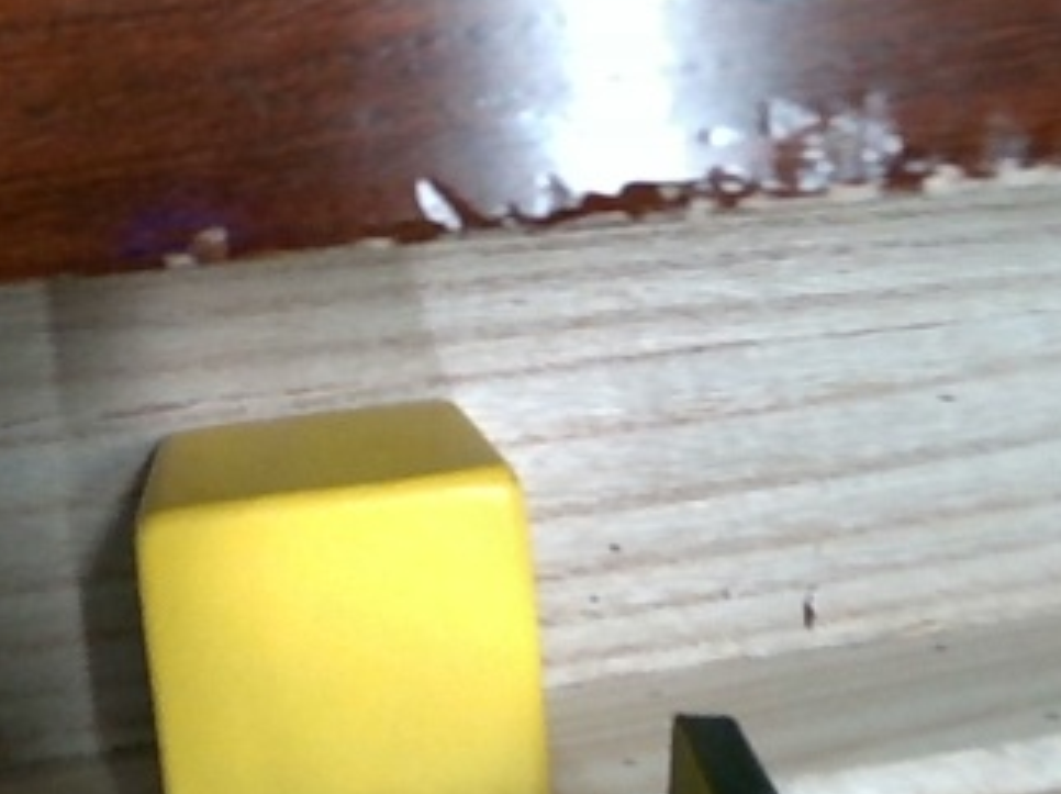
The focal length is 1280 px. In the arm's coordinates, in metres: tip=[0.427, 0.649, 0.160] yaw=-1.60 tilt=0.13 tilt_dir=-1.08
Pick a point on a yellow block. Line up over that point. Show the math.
Yellow block: pixel (334, 558)
Spot straight below the gripper: (306, 745)
Offset right in the image ~ 0.003 m
Offset up in the image ~ 0.026 m
Image right, in the arm's axes = (cos(yaw), sin(yaw)) = (cos(-1.60), sin(-1.60)) = (-0.029, -1.000)
Image up, in the arm's axes = (-sin(yaw), cos(yaw)) = (1.000, -0.029)
Move = offset right * image right + offset up * image up = 0.003 * (-0.029, -1.000) + 0.026 * (1.000, -0.029) = (0.026, -0.004) m
Target = tip + move = (0.427, 0.649) + (0.026, -0.004) = (0.453, 0.645) m
Distance to move = sqrt(0.026**2 + (-0.004)**2) = 0.026 m
Lined up to begin with (within 0.02 m)? 0.026 >= 0.02, so no
